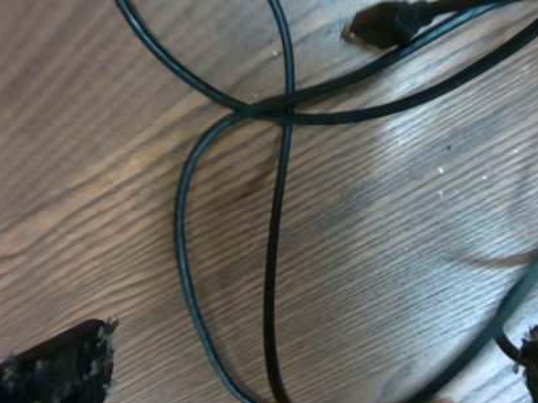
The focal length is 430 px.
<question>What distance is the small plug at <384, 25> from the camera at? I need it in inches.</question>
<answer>Approx. 6.9 inches.</answer>
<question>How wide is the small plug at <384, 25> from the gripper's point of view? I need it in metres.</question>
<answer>Approx. 0.017 metres.</answer>
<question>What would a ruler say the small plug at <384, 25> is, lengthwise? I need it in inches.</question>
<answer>Approx. 1.2 inches.</answer>
